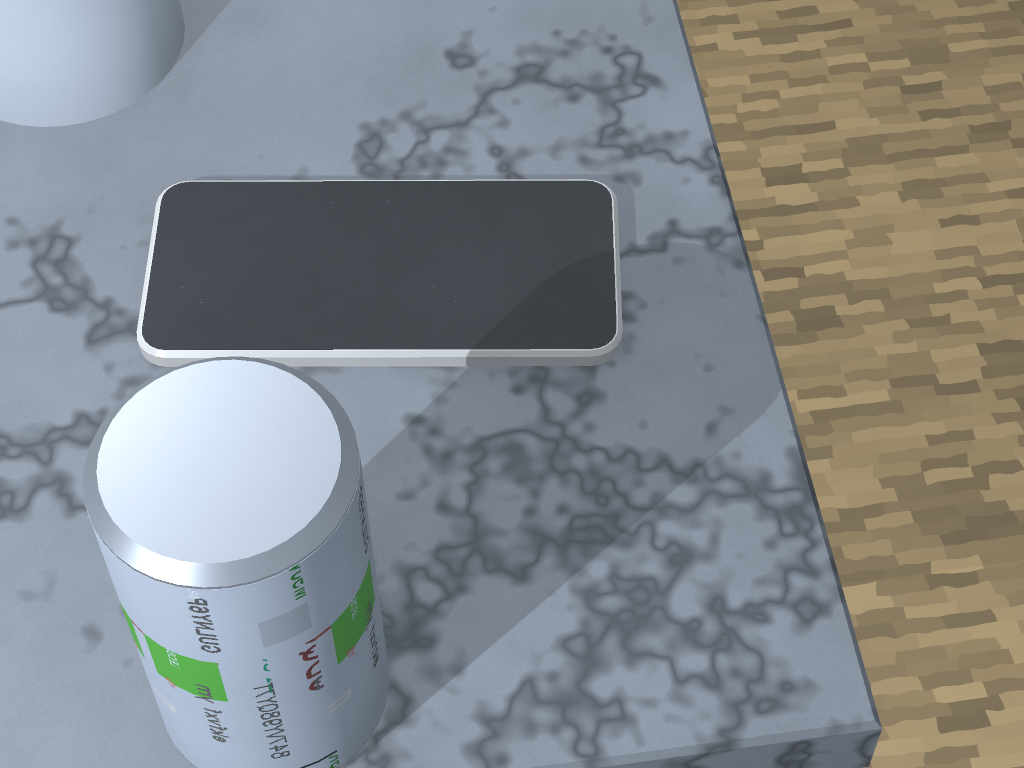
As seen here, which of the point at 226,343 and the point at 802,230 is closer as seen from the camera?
the point at 226,343

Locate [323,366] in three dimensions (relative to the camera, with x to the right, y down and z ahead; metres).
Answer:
(-0.061, -0.006, 0.608)

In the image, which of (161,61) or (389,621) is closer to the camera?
(389,621)

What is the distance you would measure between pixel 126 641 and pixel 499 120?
0.237 metres

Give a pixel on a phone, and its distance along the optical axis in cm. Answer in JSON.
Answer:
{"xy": [384, 273], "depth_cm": 62.2}

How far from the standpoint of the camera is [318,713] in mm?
492

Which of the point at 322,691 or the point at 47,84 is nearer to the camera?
the point at 322,691

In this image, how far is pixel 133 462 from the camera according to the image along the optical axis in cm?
44.2

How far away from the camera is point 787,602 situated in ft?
1.829

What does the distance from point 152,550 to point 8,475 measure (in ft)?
0.576

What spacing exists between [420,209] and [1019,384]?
3.741 ft

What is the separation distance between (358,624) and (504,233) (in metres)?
0.193

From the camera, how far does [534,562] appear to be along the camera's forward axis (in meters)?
0.566

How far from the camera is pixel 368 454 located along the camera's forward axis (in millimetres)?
590

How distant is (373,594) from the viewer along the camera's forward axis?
1.603ft

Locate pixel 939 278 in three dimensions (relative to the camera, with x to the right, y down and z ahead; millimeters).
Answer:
(399, -98, 1741)

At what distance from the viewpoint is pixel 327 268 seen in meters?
0.624

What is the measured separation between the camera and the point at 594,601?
558 mm
